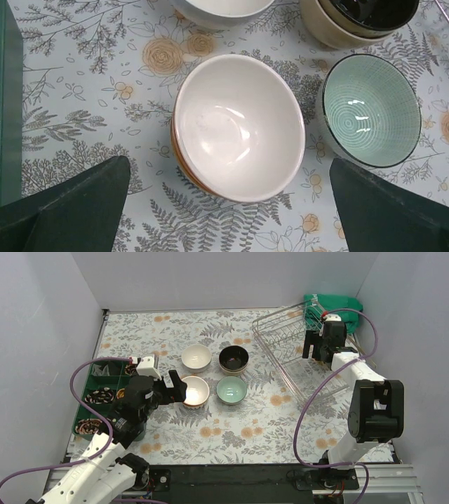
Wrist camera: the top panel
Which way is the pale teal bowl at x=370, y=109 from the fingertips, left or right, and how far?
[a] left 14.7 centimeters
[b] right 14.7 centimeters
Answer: b
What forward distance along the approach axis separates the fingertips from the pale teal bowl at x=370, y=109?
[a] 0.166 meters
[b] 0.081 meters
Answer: a
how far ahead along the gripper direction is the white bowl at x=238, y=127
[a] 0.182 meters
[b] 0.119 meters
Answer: b
